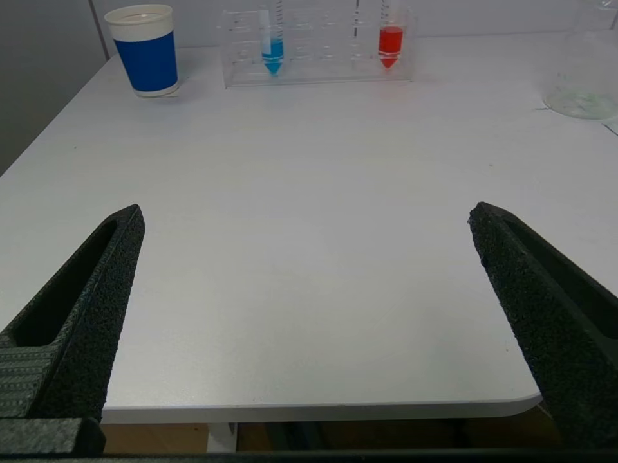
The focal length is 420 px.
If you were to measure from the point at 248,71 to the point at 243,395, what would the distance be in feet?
1.43

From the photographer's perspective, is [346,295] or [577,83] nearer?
[346,295]

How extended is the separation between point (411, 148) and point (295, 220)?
149 mm

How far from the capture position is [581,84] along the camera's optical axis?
0.44 metres

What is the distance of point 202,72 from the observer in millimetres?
564

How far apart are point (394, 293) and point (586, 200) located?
0.619ft

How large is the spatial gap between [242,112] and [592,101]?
36.4 cm

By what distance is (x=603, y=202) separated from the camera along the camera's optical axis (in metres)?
0.34

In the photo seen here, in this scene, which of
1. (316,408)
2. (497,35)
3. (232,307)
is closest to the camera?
(316,408)

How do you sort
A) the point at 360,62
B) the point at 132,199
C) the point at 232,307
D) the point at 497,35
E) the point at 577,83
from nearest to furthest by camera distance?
the point at 232,307 < the point at 132,199 < the point at 577,83 < the point at 360,62 < the point at 497,35

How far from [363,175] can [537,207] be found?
0.14 m

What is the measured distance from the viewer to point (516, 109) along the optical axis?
0.46 m

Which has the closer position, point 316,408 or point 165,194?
point 316,408

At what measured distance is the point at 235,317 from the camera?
10.27 inches

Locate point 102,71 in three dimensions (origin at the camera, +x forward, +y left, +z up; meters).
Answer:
(0.580, 0.301, 0.234)

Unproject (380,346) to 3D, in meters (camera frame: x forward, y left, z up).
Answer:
(0.246, -0.041, -0.067)

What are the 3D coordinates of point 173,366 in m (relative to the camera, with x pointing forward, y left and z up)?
(0.236, 0.079, -0.078)

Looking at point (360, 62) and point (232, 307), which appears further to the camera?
point (360, 62)

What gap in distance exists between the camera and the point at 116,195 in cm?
35.8

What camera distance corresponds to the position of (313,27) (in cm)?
60.4

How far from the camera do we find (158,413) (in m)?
0.22

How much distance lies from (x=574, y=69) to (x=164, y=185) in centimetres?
42.7

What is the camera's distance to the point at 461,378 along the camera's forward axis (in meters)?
0.23
